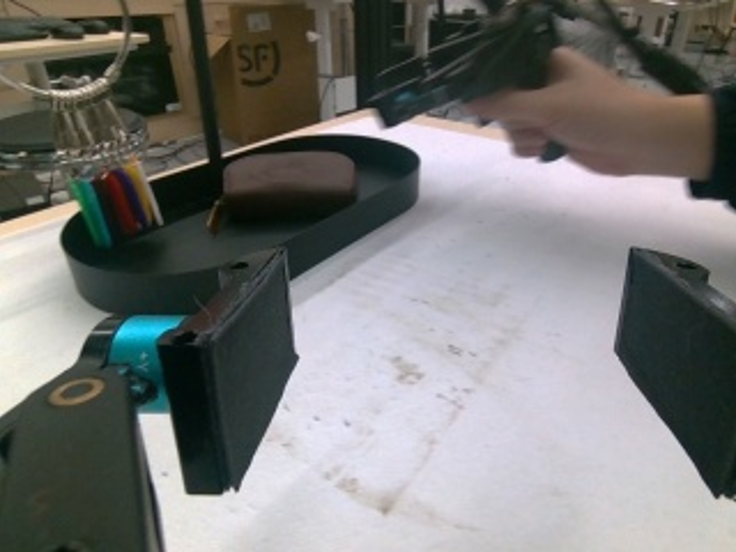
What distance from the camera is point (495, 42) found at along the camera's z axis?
0.317 metres

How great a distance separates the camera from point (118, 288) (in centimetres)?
28.8

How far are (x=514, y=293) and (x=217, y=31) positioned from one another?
8.545 ft

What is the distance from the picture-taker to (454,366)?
254 mm

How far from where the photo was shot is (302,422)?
22.6cm

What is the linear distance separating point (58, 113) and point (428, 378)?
0.885 feet

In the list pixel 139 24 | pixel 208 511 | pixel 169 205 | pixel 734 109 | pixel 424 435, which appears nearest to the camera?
pixel 208 511

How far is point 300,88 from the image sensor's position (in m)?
2.653

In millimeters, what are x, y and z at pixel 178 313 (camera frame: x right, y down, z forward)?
(-107, 22, 294)

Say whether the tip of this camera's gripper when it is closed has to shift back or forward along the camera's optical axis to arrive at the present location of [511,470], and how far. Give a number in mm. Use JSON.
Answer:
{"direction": "forward", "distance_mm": 88}

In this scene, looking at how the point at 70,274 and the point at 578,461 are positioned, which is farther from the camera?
the point at 70,274

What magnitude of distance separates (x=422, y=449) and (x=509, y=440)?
0.039 meters

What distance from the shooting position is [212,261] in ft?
1.151

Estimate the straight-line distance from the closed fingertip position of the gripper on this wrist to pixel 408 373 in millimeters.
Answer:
145

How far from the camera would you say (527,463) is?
0.664 ft

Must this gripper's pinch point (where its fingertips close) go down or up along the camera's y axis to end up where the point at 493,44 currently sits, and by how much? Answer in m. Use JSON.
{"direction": "up", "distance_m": 0.158}

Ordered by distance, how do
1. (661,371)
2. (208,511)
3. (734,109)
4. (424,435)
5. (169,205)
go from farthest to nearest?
(169,205), (734,109), (424,435), (208,511), (661,371)

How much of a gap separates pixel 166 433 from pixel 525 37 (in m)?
0.306

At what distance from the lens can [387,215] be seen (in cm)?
39.7

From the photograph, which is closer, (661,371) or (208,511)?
(661,371)

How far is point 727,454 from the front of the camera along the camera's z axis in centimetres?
7.0

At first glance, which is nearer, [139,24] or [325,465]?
[325,465]

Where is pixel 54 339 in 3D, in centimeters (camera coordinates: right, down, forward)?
(-16.8, 3.4, 28.3)

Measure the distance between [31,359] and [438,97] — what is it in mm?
283

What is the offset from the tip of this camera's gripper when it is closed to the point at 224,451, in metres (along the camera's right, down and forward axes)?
(-0.041, 0.019, -0.035)

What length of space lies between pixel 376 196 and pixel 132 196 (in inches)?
6.56

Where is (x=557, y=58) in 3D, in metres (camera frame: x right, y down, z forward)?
(0.131, -0.150, 0.331)
